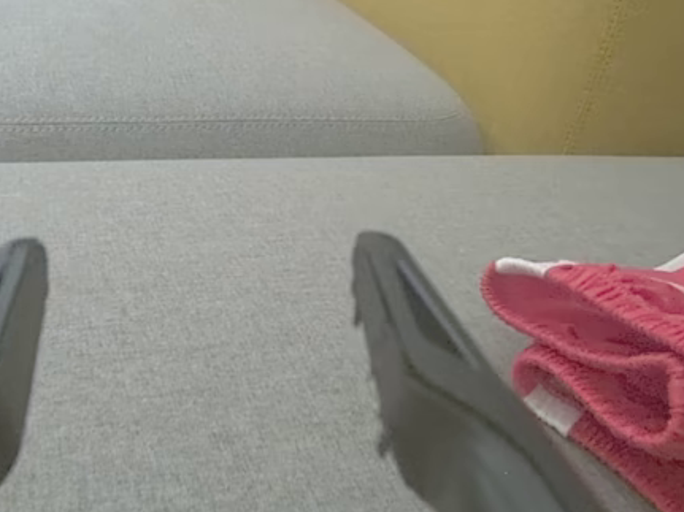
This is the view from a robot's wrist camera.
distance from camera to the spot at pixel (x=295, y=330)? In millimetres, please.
Its depth is about 319 millimetres.
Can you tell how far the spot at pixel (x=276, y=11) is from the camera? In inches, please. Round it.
Its depth is about 31 inches.
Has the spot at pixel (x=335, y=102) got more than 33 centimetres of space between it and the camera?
yes
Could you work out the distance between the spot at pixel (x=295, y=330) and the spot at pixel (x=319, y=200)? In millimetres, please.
They're about 124 millimetres apart.
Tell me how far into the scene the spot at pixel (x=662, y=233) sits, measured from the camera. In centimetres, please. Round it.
The spot at pixel (x=662, y=233) sits about 47 centimetres away.
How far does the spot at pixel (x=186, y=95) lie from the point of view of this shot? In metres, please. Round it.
About 0.61 metres.
